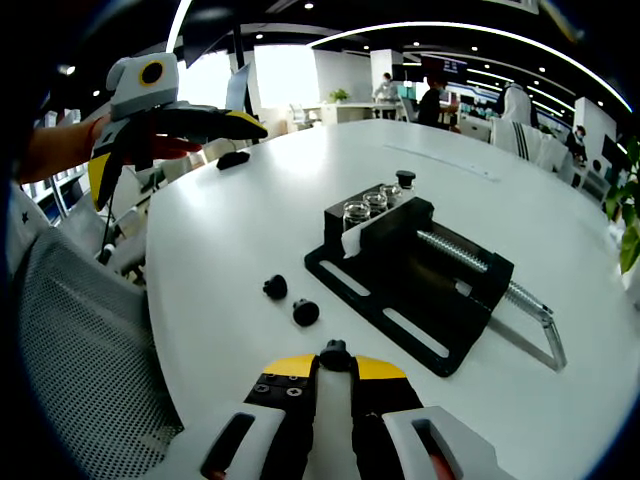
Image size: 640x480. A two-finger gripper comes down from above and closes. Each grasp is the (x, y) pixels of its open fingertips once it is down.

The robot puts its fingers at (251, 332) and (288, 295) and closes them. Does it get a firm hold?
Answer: No

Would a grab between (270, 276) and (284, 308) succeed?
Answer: Yes

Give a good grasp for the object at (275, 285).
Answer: [[244, 308], [308, 272]]

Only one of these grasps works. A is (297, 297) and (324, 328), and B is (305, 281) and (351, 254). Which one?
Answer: A

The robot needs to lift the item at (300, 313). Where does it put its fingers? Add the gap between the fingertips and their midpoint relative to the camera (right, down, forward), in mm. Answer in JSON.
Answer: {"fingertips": [[280, 322], [333, 305]], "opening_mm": 41, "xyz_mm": [-17, 42, 149]}

